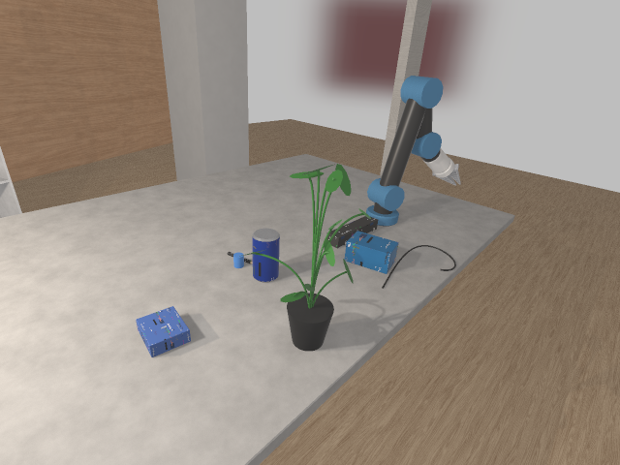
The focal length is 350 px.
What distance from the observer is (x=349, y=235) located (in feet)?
3.546

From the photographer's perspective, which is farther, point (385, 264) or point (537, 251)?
point (537, 251)

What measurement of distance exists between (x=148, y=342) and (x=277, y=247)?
1.123ft

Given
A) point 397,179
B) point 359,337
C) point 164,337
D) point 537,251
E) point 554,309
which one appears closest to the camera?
point 164,337

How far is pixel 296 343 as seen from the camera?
0.684 meters

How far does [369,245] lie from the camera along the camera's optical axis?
3.142 feet

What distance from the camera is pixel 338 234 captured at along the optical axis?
105.9 cm

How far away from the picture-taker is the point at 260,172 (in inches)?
65.84

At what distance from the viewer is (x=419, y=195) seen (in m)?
1.532

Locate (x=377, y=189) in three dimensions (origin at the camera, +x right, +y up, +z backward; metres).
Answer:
(0.229, 0.147, -1.205)

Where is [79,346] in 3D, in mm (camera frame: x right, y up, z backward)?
(-430, -213, -661)

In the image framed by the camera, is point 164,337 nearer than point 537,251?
Yes

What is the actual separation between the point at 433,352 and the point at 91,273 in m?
1.346

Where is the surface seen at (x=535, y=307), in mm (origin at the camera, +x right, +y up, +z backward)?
(1204, -401, -1892)

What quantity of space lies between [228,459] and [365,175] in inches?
56.30

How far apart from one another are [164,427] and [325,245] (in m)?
0.376

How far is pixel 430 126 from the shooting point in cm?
115.7

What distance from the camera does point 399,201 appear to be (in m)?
1.207

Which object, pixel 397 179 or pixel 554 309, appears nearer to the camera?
pixel 397 179

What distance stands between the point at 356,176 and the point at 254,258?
0.985 meters

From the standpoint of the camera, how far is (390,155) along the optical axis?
116.9cm

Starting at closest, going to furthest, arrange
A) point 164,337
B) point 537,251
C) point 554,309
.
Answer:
point 164,337
point 554,309
point 537,251

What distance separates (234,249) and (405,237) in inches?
21.45
